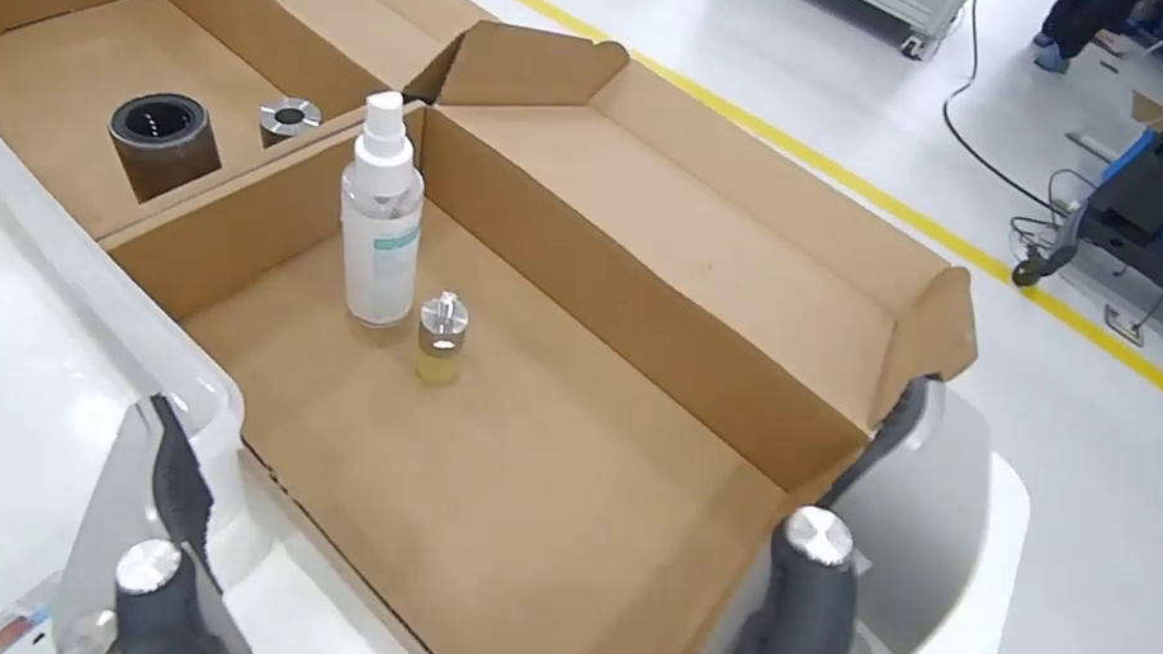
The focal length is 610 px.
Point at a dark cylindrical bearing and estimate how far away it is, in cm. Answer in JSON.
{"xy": [161, 137], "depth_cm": 31.7}
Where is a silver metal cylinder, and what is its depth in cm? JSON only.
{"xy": [285, 118], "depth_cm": 38.0}
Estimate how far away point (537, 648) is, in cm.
27.3
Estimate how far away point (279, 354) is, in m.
0.34
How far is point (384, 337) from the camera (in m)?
0.36
